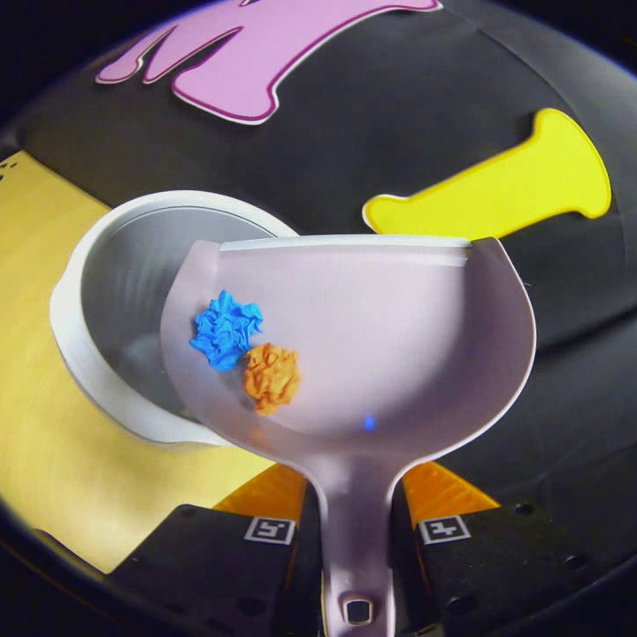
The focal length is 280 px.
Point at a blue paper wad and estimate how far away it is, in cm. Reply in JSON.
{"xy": [226, 328], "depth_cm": 15.4}
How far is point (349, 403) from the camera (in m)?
0.151
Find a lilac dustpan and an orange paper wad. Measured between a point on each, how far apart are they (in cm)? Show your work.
Lilac dustpan: pixel (397, 346), depth ≈ 16.3 cm
Orange paper wad: pixel (272, 377), depth ≈ 14.6 cm
Difference across the image ≈ 7.2 cm
Depth difference = 16.3 − 14.6 = 1.7 cm
Straight-line distance = √(difference across the image² + depth difference²) = √(7.2² + 1.7²) = 7.4 cm
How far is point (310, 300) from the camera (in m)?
0.169
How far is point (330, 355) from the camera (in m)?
0.161
